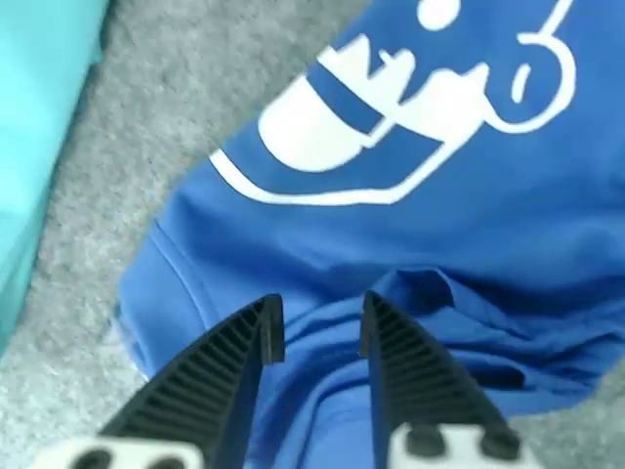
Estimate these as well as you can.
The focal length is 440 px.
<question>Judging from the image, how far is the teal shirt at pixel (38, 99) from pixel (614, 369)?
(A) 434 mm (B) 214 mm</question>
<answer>B</answer>
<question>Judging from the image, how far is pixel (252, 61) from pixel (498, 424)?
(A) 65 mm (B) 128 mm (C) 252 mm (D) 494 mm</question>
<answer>B</answer>
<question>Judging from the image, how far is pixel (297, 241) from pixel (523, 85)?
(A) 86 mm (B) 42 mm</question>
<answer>A</answer>
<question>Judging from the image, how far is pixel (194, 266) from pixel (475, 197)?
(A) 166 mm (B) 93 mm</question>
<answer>B</answer>
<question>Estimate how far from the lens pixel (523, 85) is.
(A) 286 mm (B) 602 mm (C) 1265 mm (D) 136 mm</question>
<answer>D</answer>
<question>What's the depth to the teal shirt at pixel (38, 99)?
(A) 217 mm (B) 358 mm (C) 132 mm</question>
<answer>C</answer>
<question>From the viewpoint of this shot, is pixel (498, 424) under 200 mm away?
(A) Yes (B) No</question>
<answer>A</answer>
